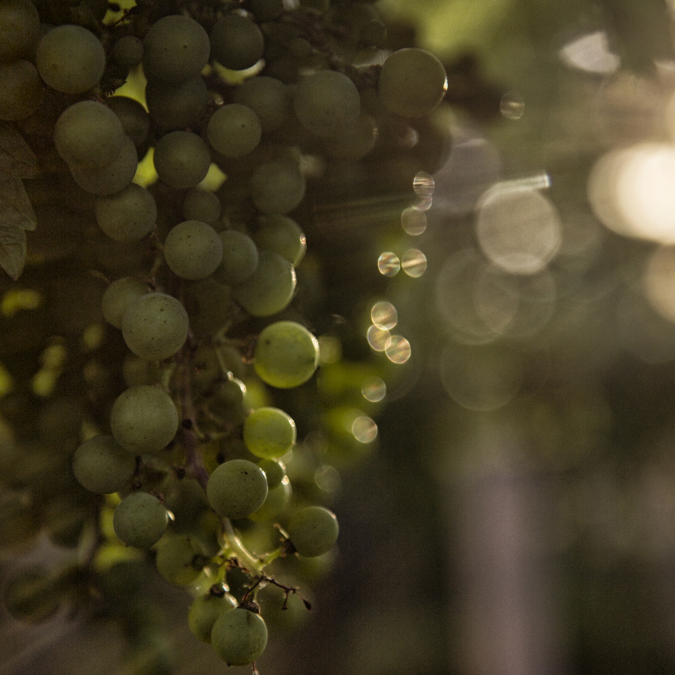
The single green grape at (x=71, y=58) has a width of 1.4 centimeters.
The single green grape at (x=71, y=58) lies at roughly 15.8 centimeters from the camera.
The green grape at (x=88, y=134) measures 1.4 centimeters across.
